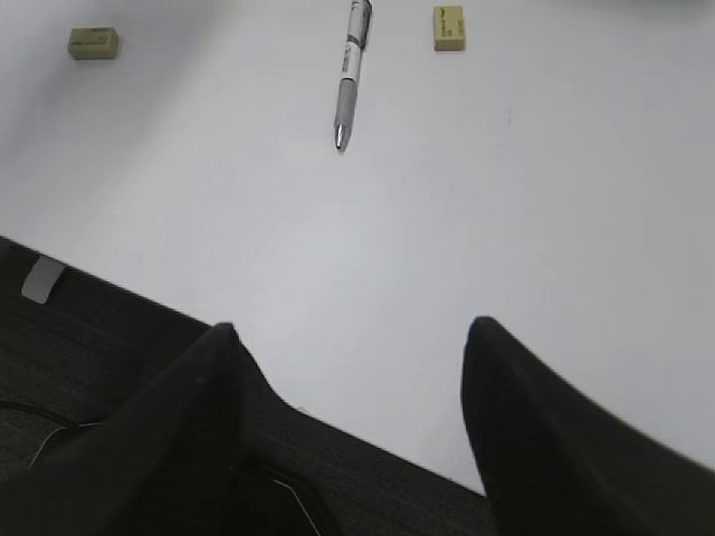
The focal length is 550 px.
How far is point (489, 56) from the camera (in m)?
0.404
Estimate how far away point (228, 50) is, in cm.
41.7
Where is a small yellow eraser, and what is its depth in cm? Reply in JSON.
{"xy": [450, 38], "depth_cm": 40.0}
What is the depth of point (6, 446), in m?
0.946
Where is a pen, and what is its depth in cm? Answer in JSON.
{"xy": [359, 32], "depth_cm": 41.0}
